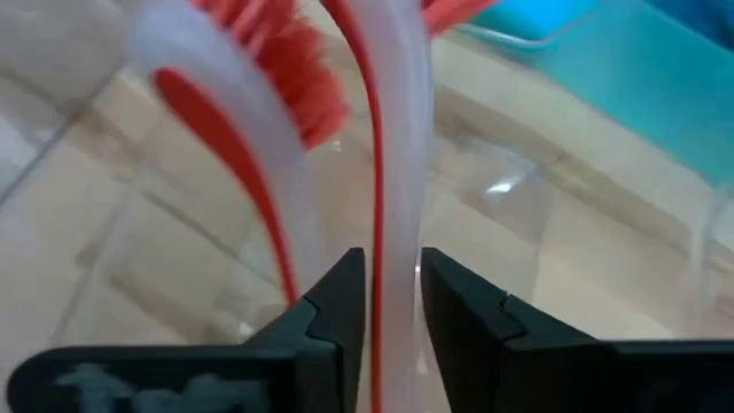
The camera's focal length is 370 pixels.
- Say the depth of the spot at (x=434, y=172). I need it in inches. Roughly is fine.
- Roughly 8 inches.
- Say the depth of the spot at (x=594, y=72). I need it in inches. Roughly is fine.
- Roughly 8 inches.
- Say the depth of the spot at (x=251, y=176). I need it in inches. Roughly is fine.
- Roughly 4 inches.
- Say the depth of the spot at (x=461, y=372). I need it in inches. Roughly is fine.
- Roughly 3 inches.
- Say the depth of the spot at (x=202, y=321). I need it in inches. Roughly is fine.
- Roughly 7 inches.
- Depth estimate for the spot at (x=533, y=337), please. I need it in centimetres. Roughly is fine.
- Roughly 6 centimetres.
